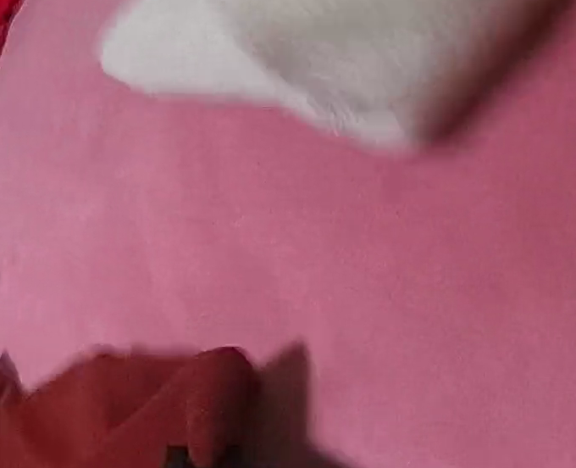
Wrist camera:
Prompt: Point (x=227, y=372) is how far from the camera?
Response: About 126mm

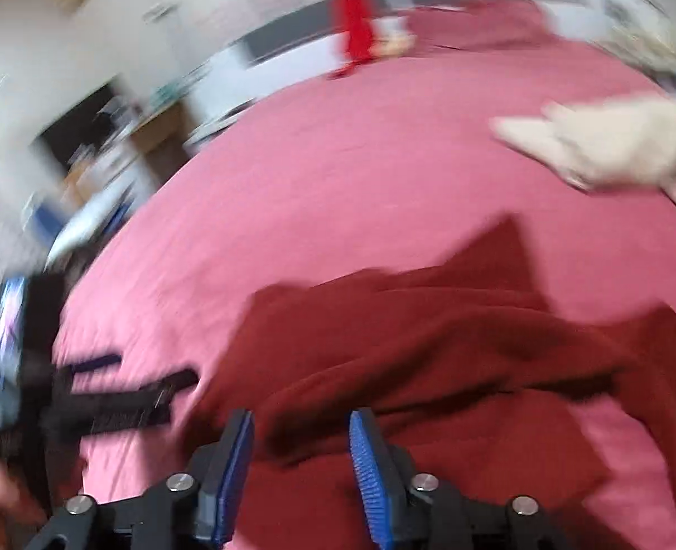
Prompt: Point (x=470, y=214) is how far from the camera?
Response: About 302mm

